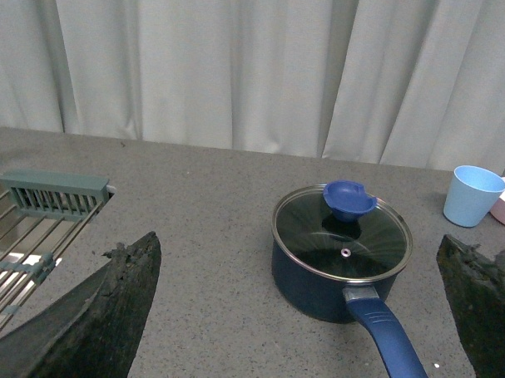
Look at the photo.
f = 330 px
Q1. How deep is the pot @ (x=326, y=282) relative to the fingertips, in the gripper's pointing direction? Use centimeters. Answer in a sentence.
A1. In the gripper's forward direction, the gap from the tips to the pot @ (x=326, y=282) measures 16.7 centimeters.

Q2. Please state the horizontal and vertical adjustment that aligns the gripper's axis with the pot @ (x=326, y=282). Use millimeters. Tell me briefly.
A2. It's 53 millimeters to the right and 193 millimeters down.

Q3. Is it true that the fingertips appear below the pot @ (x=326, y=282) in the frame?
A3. No.

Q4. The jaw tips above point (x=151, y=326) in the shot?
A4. Yes.

